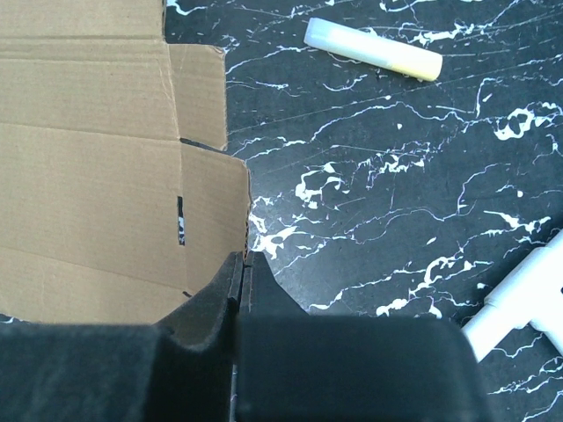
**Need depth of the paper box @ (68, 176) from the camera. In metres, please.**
Around 0.213 metres.

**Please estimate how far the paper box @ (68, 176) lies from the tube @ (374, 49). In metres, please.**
Estimated: 0.255 metres.

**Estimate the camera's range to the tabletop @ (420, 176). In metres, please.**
Roughly 0.335 metres.

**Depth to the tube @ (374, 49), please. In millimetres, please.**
Maybe 322 millimetres.

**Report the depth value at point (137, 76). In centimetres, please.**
Maybe 19.1 centimetres.

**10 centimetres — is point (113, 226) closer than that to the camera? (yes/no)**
No.

